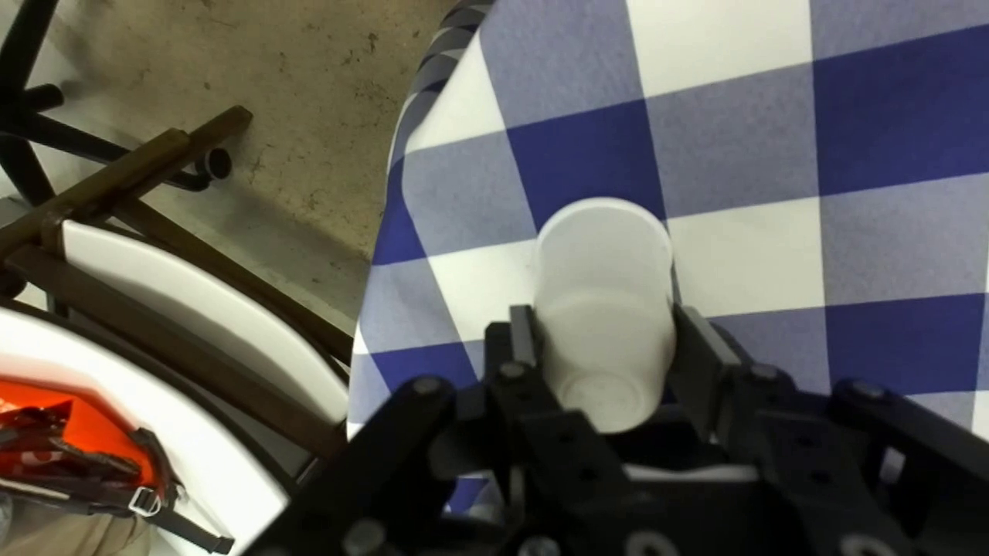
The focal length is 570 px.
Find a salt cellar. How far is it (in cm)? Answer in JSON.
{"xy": [606, 301], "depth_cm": 15.4}
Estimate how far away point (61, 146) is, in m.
1.230
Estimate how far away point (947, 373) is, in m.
0.188
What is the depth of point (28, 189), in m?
1.340
